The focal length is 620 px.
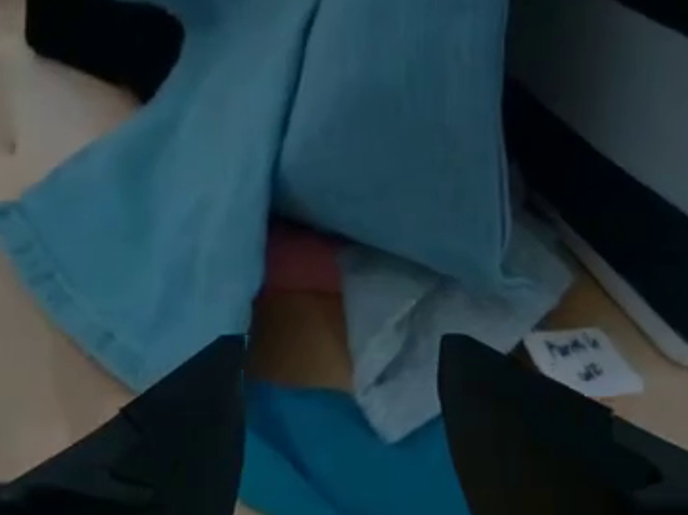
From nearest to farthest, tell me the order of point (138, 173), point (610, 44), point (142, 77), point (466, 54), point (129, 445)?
point (129, 445), point (466, 54), point (610, 44), point (138, 173), point (142, 77)

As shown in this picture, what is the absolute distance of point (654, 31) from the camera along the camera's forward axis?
0.664 ft

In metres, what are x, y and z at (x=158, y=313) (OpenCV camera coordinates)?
(-0.091, 0.027, 0.294)

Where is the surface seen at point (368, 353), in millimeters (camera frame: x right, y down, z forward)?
(10, 42, 273)

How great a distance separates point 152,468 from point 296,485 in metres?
0.207

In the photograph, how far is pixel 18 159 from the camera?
1.270 feet

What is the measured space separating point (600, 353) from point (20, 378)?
280 mm

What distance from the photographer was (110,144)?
1.145 feet

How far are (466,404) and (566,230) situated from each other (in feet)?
0.806

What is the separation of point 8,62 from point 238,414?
0.470 m

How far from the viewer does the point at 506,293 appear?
0.882 feet

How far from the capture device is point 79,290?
0.316 m

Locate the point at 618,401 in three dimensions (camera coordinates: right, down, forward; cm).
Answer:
(12.0, 6.4, 28.7)

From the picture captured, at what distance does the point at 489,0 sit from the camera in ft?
0.504

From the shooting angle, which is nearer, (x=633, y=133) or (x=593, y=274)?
(x=633, y=133)

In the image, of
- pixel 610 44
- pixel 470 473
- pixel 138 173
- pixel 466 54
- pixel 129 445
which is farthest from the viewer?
pixel 138 173

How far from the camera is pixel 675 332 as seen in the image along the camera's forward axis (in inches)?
11.07

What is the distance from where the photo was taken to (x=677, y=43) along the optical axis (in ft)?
0.648

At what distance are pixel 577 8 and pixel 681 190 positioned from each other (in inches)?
2.92

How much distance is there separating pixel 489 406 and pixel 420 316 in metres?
0.190

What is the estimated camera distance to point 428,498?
25.3 cm

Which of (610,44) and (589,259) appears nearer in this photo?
(610,44)
